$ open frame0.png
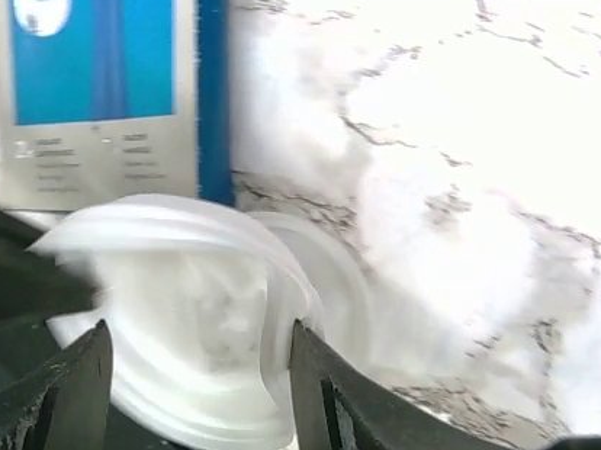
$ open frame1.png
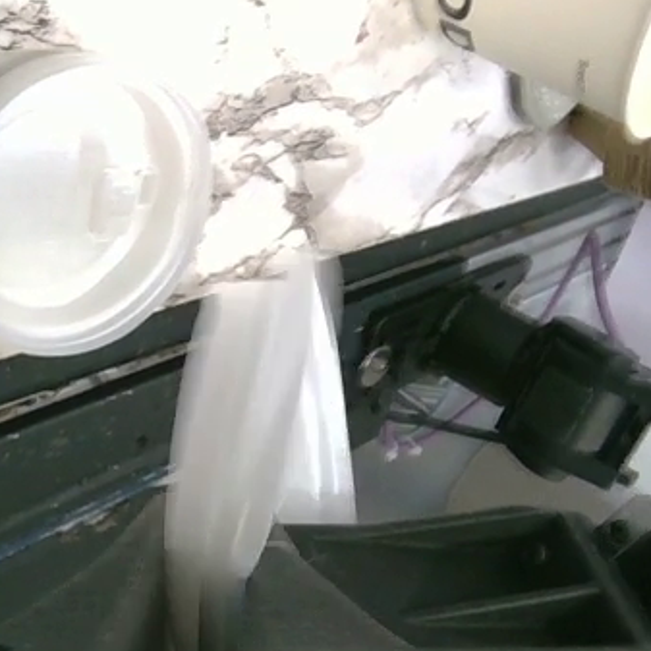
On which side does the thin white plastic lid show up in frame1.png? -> left
